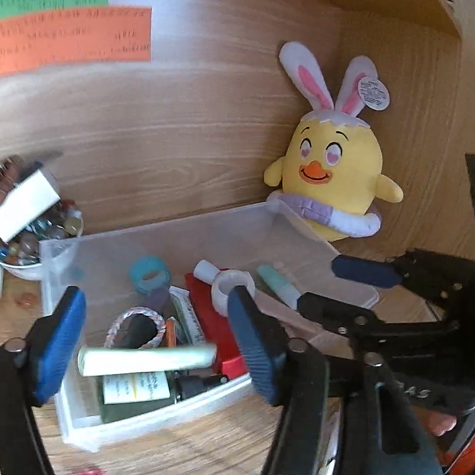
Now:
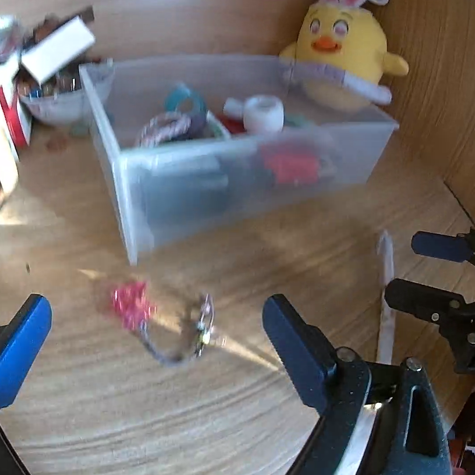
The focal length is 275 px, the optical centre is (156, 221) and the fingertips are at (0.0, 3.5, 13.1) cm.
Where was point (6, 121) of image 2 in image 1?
out of view
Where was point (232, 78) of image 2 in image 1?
[206, 234]
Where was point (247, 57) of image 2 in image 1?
[224, 211]
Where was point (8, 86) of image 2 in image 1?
out of view
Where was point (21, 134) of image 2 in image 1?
out of view
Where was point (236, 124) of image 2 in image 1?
[203, 287]
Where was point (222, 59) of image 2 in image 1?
[196, 218]
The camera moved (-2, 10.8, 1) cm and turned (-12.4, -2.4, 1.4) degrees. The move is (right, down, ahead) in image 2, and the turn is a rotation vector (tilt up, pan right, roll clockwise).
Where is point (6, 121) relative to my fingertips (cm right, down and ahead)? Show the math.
Match in image 1: out of view, so can't triangulate
Depth by eye: about 22.0 cm
Right of the camera: about -14.2 cm
Down from the camera: about -9.5 cm
Offset = (right, down, depth) - fingertips = (-14.2, -9.5, 22.0) - (0.0, 3.5, 13.1) = (-14.2, -13.0, 8.9) cm
Would closing now pinch that exact spot? no
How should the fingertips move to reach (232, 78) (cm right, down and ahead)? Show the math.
Match in image 1: (206, 234)
Lens distortion: too large to triangulate
Depth by eye: about 25.9 cm
Right of the camera: about 8.2 cm
Down from the camera: about -15.4 cm
Offset = (right, down, depth) - fingertips = (8.2, -15.4, 25.9) - (0.0, 3.5, 13.1) = (8.2, -18.9, 12.8) cm
Would closing now pinch that exact spot? no
